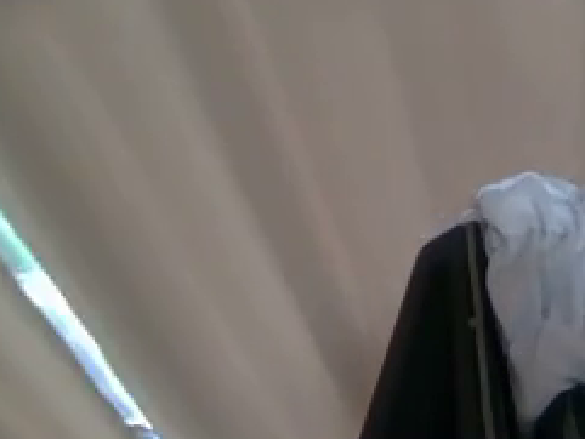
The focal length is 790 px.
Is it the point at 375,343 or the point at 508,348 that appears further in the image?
the point at 375,343

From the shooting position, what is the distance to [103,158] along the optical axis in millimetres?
785

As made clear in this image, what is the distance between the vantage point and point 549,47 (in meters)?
0.864

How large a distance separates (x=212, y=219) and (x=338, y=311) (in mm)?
216

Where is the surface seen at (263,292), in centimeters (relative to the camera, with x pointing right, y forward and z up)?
(-3.0, 91.8, -8.4)

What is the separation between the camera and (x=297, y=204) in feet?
2.862

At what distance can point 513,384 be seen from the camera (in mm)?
78

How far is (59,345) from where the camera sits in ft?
2.824

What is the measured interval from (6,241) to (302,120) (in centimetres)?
30.0

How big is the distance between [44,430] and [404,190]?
0.487m

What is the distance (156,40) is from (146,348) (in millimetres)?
347

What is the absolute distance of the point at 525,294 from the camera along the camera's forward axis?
8.4cm

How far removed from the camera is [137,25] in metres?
0.718

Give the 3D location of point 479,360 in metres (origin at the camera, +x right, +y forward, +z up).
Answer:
(0.019, 0.079, -0.015)

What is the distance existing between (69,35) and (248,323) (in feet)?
1.240

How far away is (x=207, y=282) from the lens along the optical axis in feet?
2.924

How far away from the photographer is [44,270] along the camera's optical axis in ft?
2.663

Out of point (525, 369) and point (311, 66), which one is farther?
point (311, 66)

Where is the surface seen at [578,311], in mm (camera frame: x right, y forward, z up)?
(31, 81, -10)
